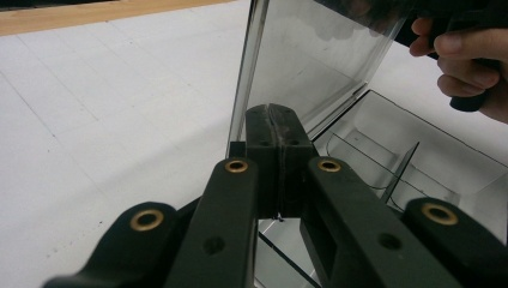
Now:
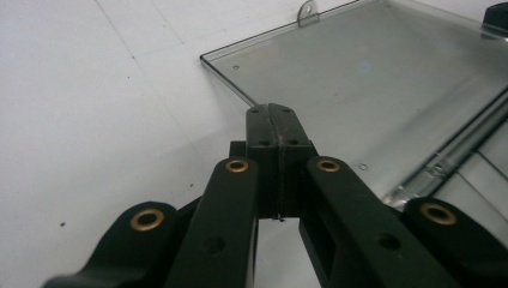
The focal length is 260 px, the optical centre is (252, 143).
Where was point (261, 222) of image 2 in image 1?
hidden
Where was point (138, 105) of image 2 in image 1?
[56, 170]
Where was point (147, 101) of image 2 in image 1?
[65, 166]
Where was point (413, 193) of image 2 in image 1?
hidden
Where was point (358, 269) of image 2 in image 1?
on the gripper
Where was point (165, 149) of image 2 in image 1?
[80, 200]
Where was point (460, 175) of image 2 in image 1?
hidden
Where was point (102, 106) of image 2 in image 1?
[23, 175]
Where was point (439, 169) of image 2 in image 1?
hidden
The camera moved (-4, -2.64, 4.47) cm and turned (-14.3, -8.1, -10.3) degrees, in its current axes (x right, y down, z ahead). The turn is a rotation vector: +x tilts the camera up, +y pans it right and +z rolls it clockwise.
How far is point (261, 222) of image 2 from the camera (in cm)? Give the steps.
Same point in image 1: hidden, so can't triangulate
Depth ≈ 11.9 cm
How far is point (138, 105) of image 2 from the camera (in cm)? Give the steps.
Same point in image 1: (56, 170)
Lens distortion: small
With the camera's turn undone = (56, 170) rotated by (14.3, 8.1, 10.3) degrees = (109, 75)
Disparity in y = 75 - 105 = -30 px
Pixels from centre = 75 - 143 = -68 px
Depth = (focal length · move down - pixels from centre · move ahead) / disparity = (260 · (-2.64) - (-68) · 4.47) / (-30) = (-686.4 - (-303.96)) / (-30) = -382.44 / (-30) = 12.7 cm
